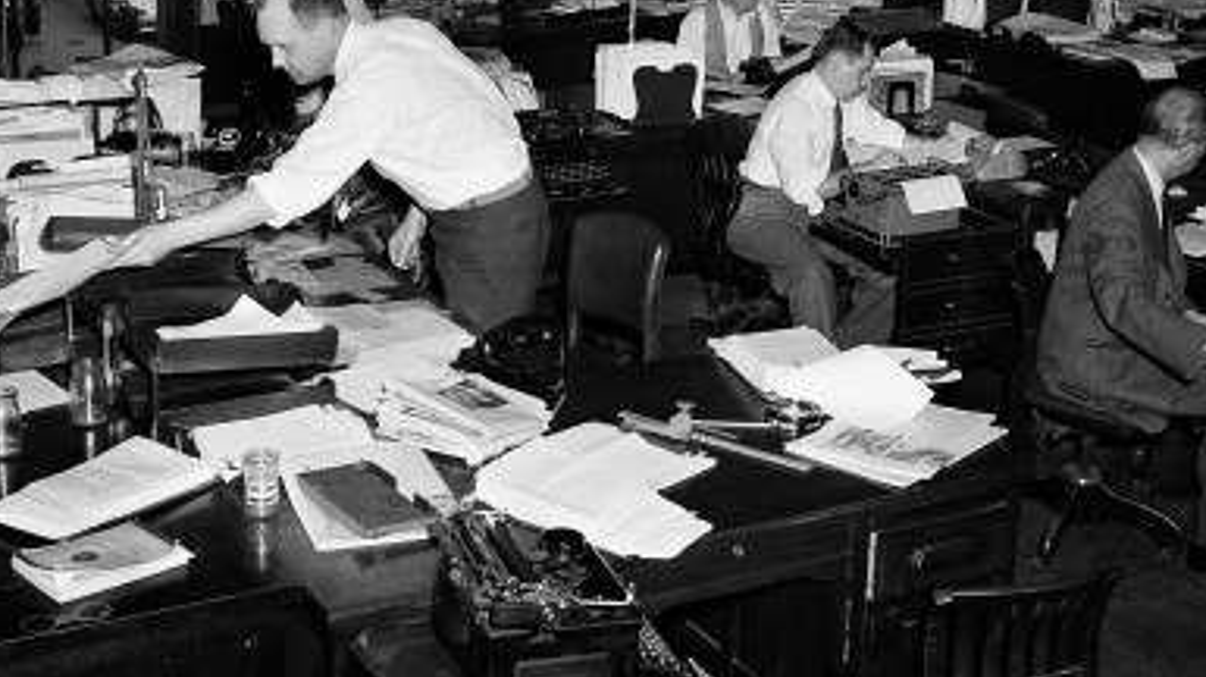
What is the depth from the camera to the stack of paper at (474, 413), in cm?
410.2
